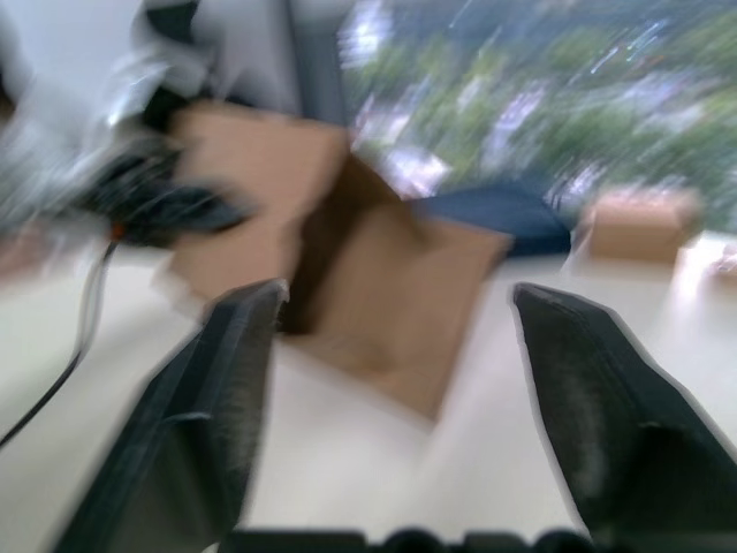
Operator: Which one is closer to the lens, the surface at 119,99 or the surface at 655,413, in this image?
(1) the surface at 655,413
(2) the surface at 119,99
Robot: 1
Operator: Is it the surface at 521,294 or the surface at 199,372 that's farther from the camera?
(1) the surface at 521,294
(2) the surface at 199,372
Robot: 1
Operator: Range to the surface at 173,175?
(1) 24.7 centimeters
(2) 53.7 centimeters
Robot: 1
Operator: Could you estimate how far the surface at 660,480 is from the camera?
(1) 4.1 centimeters
(2) 9.7 centimeters
(3) 6.4 centimeters
Robot: 3
Operator: What's the camera depth reading for the surface at 151,137?
(1) 48.1 centimeters
(2) 25.1 centimeters
(3) 13.1 centimeters
(4) 6.9 centimeters
Robot: 2
Operator: distance the surface at 655,413 and the surface at 173,175
(1) 101.2 centimeters
(2) 24.8 centimeters
(3) 204.2 centimeters
(4) 50.1 centimeters
Robot: 2
